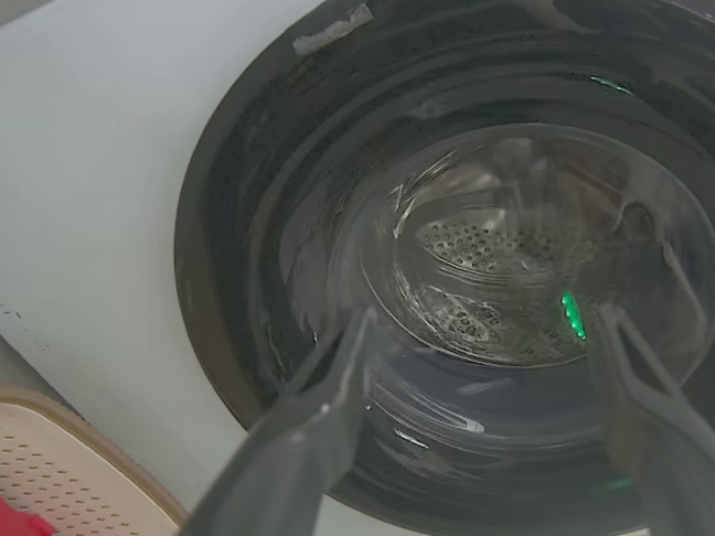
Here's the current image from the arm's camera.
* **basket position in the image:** x=64, y=459
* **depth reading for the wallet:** not in frame
